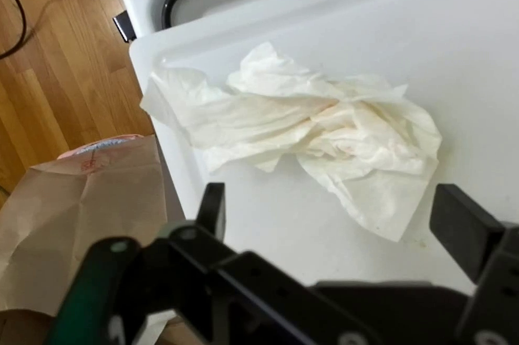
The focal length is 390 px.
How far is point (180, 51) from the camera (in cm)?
25.8
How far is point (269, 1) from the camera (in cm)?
25.0
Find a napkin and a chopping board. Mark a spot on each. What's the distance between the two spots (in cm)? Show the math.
Napkin: at (304, 120), depth ≈ 22.8 cm
Chopping board: at (493, 99), depth ≈ 26.1 cm
Difference across the image ≈ 13.3 cm
Depth difference = 26.1 − 22.8 = 3.3 cm
Total distance = √(difference across the image² + depth difference²) = √(13.3² + 3.3²) = 13.7 cm
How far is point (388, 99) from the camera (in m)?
0.212
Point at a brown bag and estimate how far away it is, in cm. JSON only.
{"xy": [89, 204], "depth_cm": 51.2}
